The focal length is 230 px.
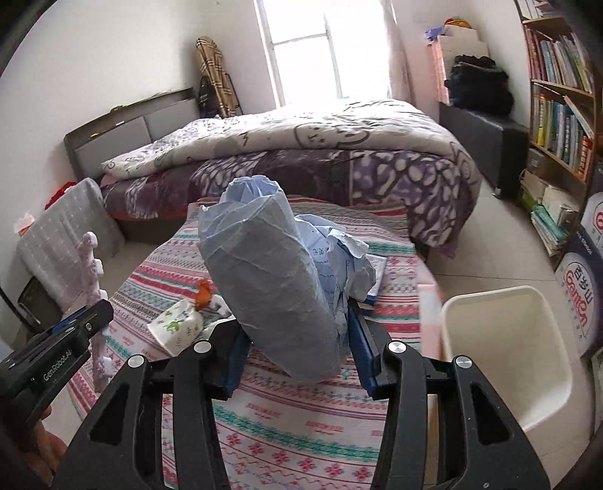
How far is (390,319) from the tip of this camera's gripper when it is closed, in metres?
0.197

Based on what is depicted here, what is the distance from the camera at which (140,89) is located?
1.373 m

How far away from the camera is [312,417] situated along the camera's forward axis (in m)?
0.201

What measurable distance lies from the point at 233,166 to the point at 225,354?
676 mm

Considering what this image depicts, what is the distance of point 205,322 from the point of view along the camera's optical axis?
327mm

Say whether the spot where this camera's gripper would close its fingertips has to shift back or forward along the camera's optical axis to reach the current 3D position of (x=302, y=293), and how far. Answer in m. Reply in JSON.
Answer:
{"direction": "back", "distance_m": 0.043}

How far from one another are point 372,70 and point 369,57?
0.522 ft

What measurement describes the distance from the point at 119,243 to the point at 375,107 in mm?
1733

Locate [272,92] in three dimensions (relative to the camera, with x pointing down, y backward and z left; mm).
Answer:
(-1786, -2260, 337)

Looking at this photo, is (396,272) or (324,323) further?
(396,272)

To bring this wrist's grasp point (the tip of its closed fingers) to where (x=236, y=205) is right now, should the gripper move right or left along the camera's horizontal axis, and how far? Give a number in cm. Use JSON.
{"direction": "left", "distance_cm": 2.5}

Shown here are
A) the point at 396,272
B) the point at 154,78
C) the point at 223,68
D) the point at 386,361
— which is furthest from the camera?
the point at 223,68

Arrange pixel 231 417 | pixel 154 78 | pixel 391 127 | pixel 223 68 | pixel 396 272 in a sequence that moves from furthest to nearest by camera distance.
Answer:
pixel 223 68 → pixel 154 78 → pixel 391 127 → pixel 396 272 → pixel 231 417

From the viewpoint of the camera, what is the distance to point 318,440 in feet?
0.584

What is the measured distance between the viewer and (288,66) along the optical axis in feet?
6.753

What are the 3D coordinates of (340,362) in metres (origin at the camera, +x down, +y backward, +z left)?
(0.060, -0.108, -0.020)

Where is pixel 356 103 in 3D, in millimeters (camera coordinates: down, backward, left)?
(-897, -1238, -343)

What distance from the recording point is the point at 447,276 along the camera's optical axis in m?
0.619

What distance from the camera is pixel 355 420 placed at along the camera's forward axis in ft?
0.622

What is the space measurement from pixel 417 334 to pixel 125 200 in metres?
1.286

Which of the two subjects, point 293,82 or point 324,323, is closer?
point 324,323

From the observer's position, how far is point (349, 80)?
6.564ft

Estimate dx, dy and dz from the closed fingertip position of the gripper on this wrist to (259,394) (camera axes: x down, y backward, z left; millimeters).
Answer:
(138, -101, 50)

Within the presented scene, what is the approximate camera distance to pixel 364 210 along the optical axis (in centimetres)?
51.8

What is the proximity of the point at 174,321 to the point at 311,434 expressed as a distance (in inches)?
9.40

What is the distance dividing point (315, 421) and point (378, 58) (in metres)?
2.725

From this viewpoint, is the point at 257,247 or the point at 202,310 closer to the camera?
the point at 257,247
